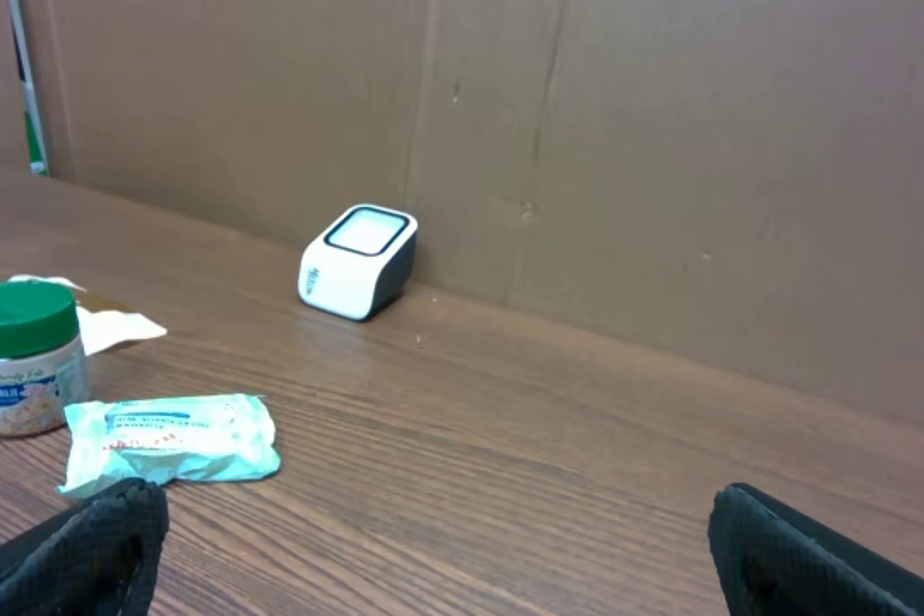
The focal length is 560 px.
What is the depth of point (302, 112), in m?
0.701
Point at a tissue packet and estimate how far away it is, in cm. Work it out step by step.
Location: (197, 438)
Edges: (160, 399), (169, 479)
Size in the image = √((169 − 160)² + (479 − 399)²) = 81 px
Real size ≈ 5.2 cm
Depth = focal length × real size / size in the image = 560 × 5.2 / 81 = 36.0 cm
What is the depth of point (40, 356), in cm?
34.3
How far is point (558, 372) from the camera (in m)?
0.539
